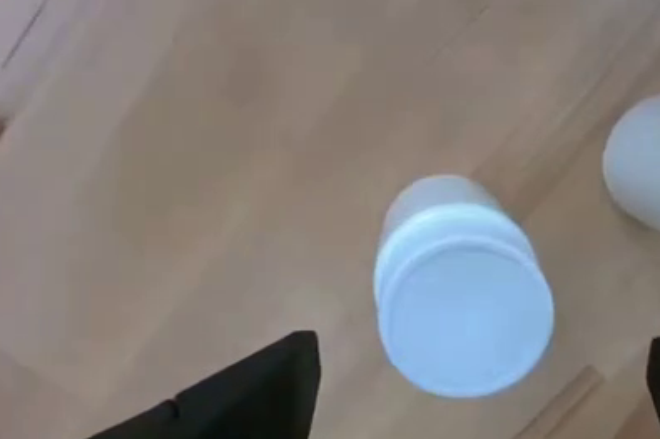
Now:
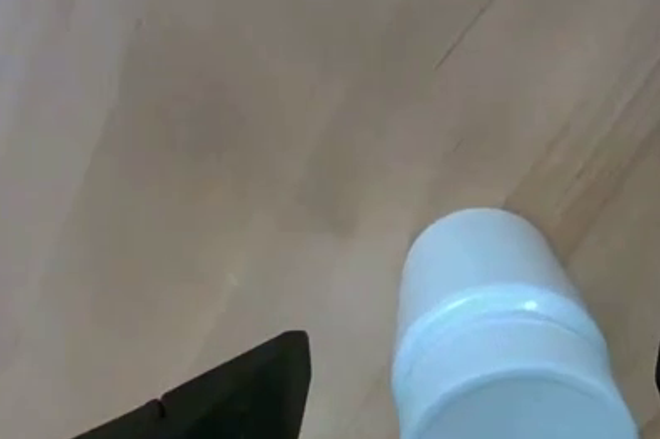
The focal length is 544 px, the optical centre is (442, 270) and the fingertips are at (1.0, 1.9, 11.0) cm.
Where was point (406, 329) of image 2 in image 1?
[386, 243]
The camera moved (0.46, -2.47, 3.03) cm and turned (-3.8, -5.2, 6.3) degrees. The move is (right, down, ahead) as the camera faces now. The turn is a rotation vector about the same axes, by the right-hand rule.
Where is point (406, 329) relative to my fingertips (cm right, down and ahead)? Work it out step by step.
Match in image 1: (386, 243)
Lens distortion: small
With the camera's turn undone = (386, 243) rotated by (3.8, 5.2, -6.3) degrees = (431, 211)
Disparity in y = 211 - 329 = -118 px
Pixels from centre = 211 - 270 = -59 px
Depth = (focal length * move down - pixels from centre * move ahead) / disparity = (544 * (-2.47) - (-59) * 3.03) / (-118) = (-1343.68 - (-178.77)) / (-118) = -1164.91 / (-118) = 9.9 cm
Right of the camera = (x - centre x) * depth / focal length = (406 - 442) * 9.9 / 544 = -0.7 cm
Down from the camera = (y - centre y) * depth / focal length = (329 - 270) * 9.9 / 544 = 1.1 cm
Offset = (right, down, depth) - fingertips = (-0.7, 1.1, 9.9) - (1.0, 1.9, 11.0) = (-1.7, -0.8, -1.1) cm
Between the fingers? maybe
